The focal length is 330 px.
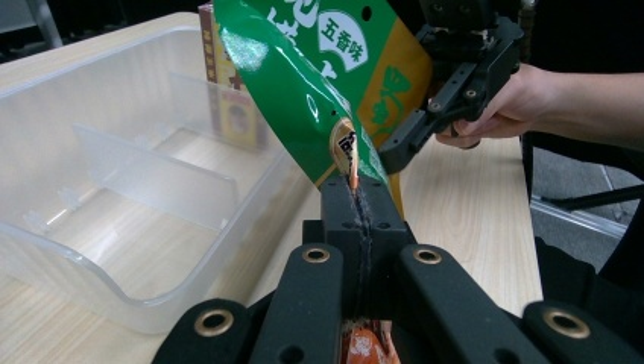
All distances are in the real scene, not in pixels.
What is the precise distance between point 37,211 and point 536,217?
1.596 metres

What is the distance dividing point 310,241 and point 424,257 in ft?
0.099

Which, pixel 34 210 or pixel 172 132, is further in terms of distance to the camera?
pixel 172 132

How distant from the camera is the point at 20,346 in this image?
177 millimetres

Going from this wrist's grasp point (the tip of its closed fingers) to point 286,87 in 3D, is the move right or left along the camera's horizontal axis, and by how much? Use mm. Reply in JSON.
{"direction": "left", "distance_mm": 22}

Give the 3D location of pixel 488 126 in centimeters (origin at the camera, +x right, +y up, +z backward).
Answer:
(14.2, 4.8, -28.1)

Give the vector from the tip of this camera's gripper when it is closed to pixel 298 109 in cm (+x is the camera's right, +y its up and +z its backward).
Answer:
(-1.8, 3.3, -0.5)

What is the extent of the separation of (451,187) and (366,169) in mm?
233

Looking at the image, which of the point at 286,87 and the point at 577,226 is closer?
the point at 286,87

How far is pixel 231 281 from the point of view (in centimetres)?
22.2

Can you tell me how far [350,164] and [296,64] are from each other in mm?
40

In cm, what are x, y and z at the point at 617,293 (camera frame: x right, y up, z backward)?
(32.7, -12.4, -36.3)

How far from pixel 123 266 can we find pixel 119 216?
0.046 meters

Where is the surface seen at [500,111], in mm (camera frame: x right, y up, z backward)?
(148, 59, -273)

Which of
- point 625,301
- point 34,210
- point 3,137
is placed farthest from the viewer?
point 625,301

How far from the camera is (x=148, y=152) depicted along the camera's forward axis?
0.699 ft

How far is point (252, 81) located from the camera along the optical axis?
117mm

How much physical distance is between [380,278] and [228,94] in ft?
0.820

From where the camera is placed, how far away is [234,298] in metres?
0.214

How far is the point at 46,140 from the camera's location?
0.695 feet

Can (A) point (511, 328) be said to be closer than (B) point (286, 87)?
Yes

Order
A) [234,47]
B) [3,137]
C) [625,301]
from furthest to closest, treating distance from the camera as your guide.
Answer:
[625,301] → [3,137] → [234,47]

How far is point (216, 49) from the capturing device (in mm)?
265

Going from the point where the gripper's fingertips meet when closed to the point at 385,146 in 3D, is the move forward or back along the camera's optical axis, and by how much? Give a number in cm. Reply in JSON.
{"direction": "forward", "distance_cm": 8.7}

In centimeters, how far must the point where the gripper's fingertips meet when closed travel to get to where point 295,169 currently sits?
20.6

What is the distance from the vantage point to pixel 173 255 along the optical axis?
229mm

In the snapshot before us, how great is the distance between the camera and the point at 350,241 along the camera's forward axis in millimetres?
78
